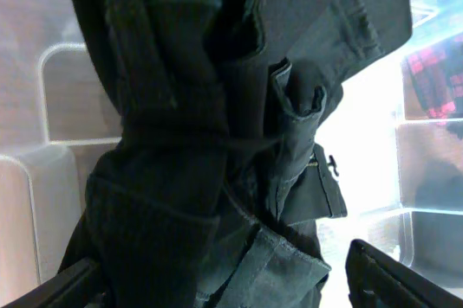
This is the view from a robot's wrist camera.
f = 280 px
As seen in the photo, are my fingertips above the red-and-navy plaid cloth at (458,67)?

No.

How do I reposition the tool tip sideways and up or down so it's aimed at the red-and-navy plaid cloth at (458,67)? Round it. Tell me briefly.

Slide 26 cm to the right and 2 cm up.

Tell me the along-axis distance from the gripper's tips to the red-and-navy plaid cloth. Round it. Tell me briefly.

Approx. 25 cm.

